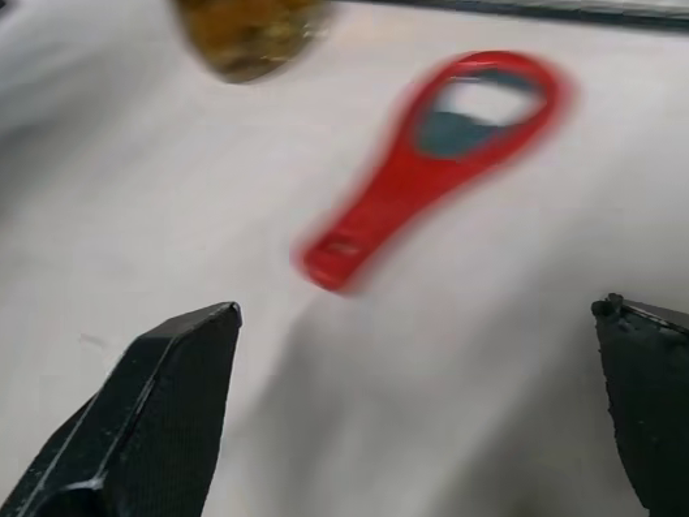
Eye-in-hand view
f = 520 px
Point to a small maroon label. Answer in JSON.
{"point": null}
